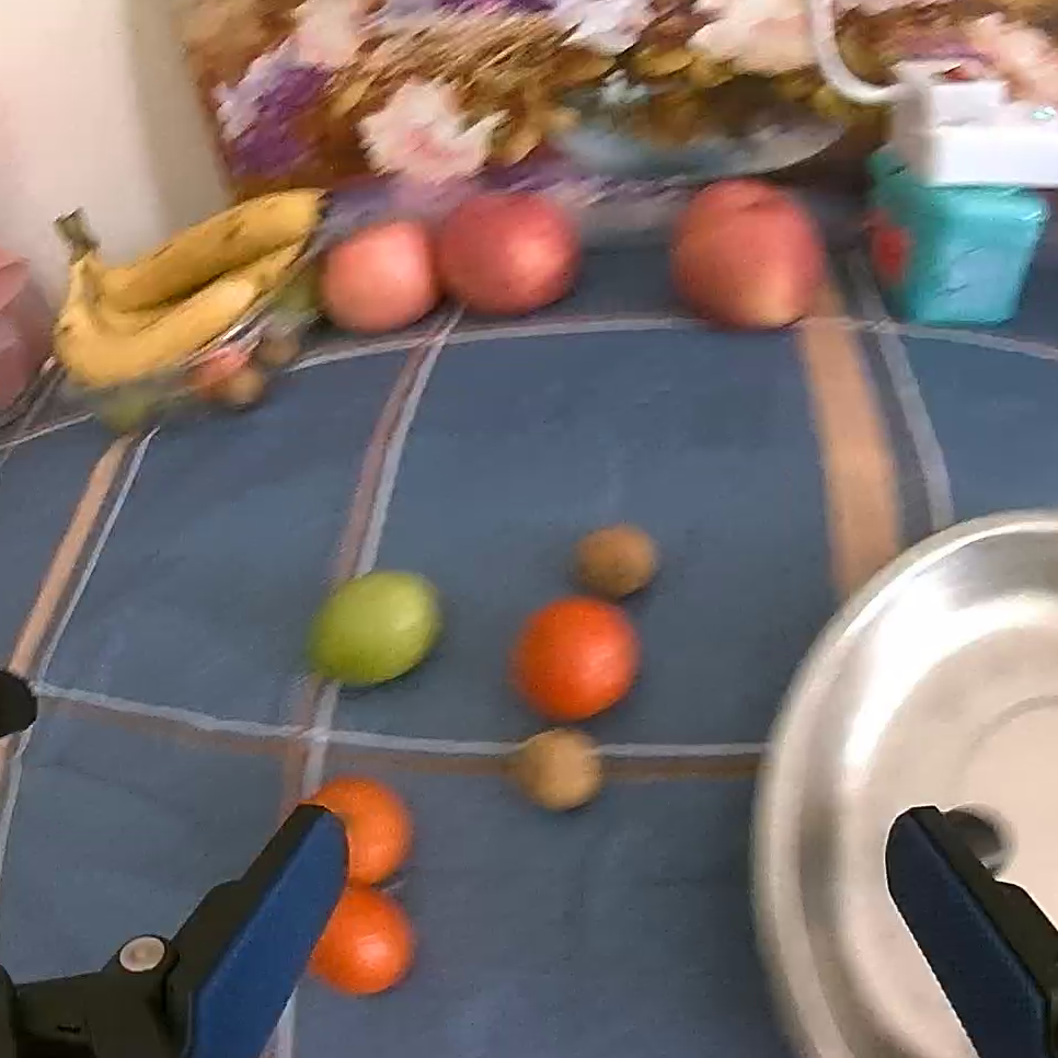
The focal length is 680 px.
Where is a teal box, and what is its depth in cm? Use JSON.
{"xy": [953, 253], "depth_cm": 26.0}
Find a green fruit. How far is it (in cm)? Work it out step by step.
Pixel: (375, 629)
Edges: (374, 572), (374, 683)
Apparent span = 683 - 572 = 111 px
Actual span ≈ 3.8 cm
Distance = focal length × actual span / apparent span = 680 × 3.8 / 111 = 23.3 cm
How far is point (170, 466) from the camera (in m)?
0.32
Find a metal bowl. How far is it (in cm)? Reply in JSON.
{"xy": [1044, 674], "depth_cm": 20.5}
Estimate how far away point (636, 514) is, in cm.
25.4
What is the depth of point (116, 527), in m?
0.30
